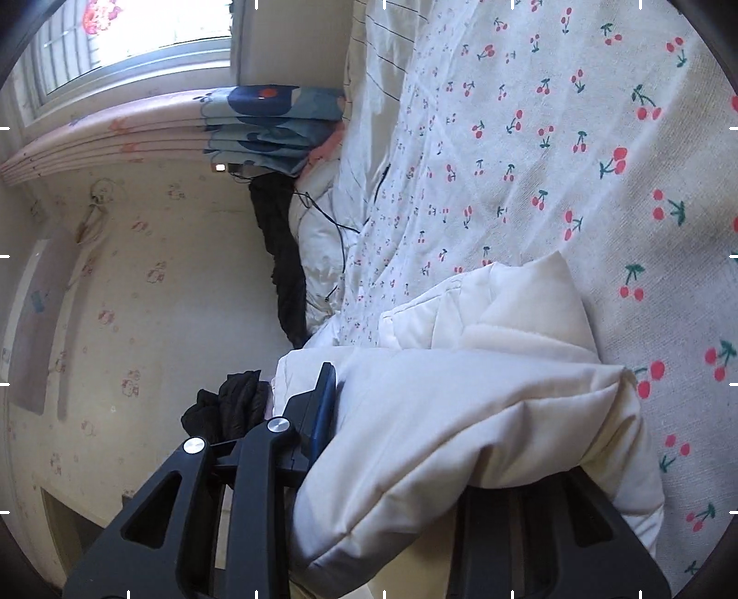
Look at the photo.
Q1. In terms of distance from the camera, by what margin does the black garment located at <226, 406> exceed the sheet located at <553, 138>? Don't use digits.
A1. five hundred eighty-six millimetres

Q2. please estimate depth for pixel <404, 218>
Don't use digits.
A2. three hundred fifty-five millimetres

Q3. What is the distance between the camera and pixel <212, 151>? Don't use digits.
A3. eight hundred two millimetres

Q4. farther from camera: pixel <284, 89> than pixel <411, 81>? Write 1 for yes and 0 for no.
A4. 1

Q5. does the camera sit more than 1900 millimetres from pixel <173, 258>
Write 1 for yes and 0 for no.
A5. 0

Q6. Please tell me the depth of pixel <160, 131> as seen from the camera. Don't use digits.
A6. six hundred fifty-six millimetres

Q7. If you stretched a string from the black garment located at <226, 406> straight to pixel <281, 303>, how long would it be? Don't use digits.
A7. four hundred twelve millimetres

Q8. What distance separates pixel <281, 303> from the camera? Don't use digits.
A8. nine hundred sixty-seven millimetres

